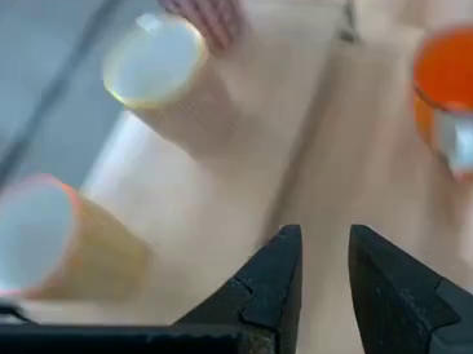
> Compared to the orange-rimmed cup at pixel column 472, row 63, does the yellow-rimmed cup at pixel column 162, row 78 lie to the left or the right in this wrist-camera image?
left
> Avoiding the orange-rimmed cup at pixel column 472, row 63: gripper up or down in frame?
down
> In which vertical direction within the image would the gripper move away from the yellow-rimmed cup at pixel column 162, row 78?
down
